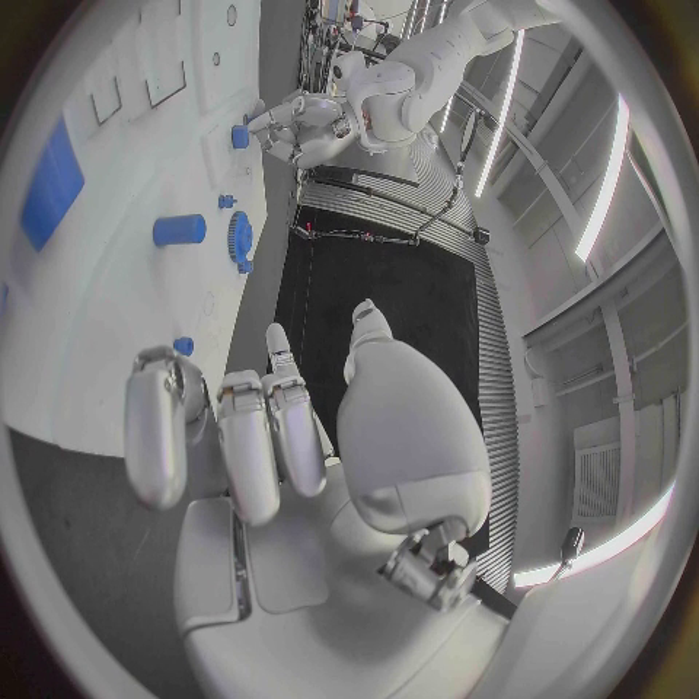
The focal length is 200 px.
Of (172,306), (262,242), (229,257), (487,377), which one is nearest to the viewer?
(172,306)

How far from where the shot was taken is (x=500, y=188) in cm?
222.7

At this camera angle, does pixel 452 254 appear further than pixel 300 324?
Yes

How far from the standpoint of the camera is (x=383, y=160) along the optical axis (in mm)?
599

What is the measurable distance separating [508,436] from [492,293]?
39.54 inches

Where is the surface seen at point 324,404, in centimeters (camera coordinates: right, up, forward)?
(-8.6, -19.7, 87.1)

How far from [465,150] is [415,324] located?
74.7cm

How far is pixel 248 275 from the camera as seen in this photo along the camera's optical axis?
32.9cm

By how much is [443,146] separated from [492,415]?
3.479 metres

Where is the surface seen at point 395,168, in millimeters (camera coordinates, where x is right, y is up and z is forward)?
(193, 538, 593)

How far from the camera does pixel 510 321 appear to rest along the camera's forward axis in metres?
1.491

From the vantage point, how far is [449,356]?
108.2 centimetres

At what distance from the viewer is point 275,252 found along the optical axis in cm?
52.7

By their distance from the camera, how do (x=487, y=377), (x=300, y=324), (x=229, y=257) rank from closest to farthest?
(x=229, y=257) < (x=300, y=324) < (x=487, y=377)

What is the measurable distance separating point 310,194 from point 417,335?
0.903 m

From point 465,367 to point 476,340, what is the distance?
0.225 meters

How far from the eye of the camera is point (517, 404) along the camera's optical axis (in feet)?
4.118

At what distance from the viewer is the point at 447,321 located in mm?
1131

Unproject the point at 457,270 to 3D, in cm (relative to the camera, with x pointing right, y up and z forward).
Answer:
(84.5, 46.9, 125.3)

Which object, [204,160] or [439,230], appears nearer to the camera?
[204,160]

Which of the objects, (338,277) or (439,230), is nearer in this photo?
(338,277)

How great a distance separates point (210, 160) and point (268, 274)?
35.6 centimetres

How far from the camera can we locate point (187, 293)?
0.501ft
